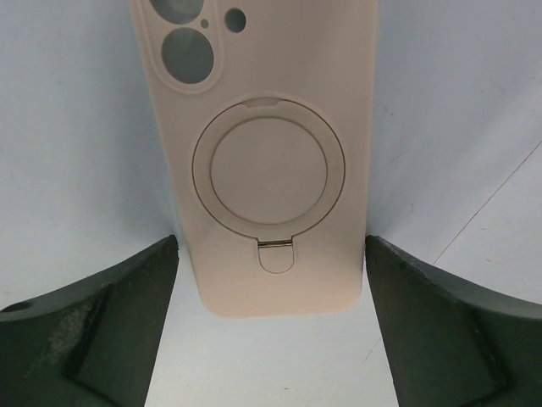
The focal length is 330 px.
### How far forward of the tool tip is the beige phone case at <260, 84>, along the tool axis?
0.021 m

